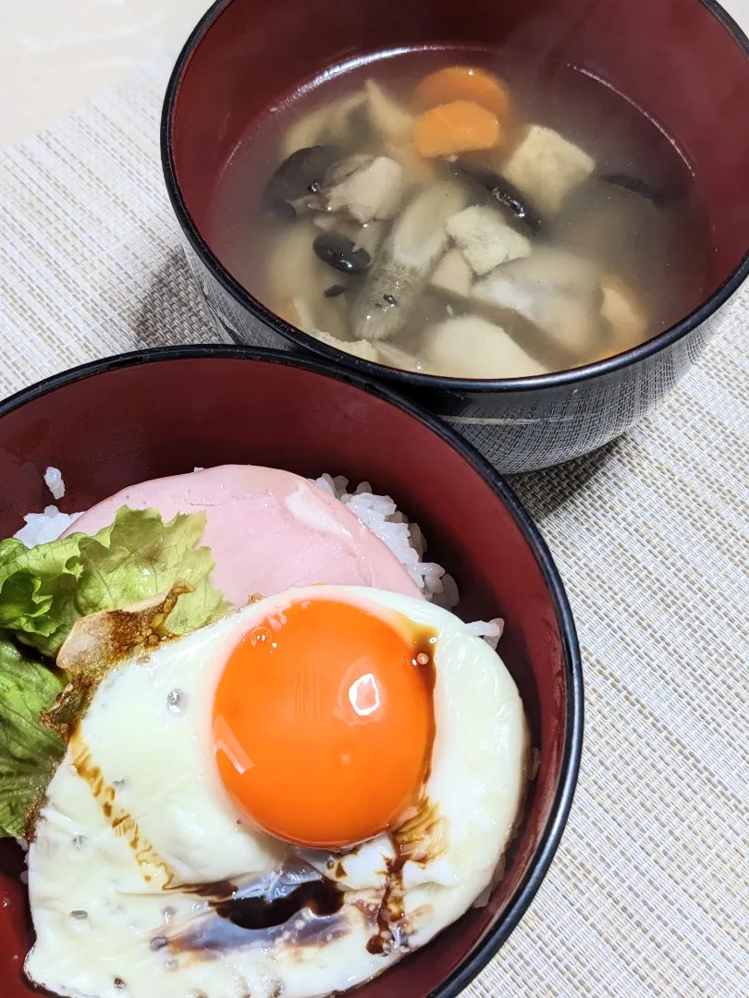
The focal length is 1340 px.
(1) Camera-to-mushroom slice located at x=299, y=179 range? Roughly is fine. Say it as you would aloud.
Solution: Thirty centimetres
(2) Camera-to-pink ham range? Roughly is fine. Say it as you would aloud.
Solution: Twenty-five centimetres
(3) Camera-to-spot at x=125, y=261 range? Roughly is fine. Say it as you would aloud.
Solution: Thirty-one centimetres
